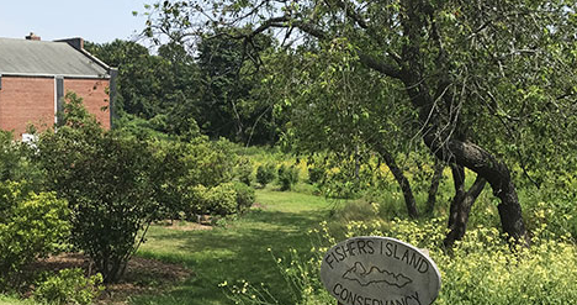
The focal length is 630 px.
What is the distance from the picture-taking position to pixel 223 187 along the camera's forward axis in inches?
674

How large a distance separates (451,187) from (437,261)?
45.5 ft

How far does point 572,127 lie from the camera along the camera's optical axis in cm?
761

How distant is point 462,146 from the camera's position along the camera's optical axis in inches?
325

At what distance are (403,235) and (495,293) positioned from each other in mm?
2029

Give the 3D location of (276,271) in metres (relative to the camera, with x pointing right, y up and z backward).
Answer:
(-0.22, -2.18, -11.56)

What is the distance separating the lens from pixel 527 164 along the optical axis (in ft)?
26.2

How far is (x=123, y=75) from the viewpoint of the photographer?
989cm

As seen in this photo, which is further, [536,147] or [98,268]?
[98,268]

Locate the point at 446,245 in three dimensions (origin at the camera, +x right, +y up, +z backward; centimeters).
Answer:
(262, -153, -1043)

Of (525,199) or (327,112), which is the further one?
(525,199)

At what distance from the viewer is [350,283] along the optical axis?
4.64 m

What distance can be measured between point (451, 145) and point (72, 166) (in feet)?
18.2

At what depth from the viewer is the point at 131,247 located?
33.2 ft

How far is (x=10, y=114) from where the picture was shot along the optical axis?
40.0m

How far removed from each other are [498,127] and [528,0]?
82.1 inches

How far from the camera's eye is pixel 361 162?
8208mm

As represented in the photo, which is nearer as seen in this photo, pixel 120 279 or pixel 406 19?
pixel 406 19

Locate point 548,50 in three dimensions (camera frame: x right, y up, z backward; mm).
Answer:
(2798, 1103, -6815)

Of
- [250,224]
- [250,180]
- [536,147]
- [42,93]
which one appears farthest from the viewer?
[42,93]

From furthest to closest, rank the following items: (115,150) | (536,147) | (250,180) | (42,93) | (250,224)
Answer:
(42,93) > (250,180) > (250,224) > (115,150) > (536,147)

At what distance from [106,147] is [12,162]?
140 cm

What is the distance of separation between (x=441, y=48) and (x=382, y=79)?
205 centimetres
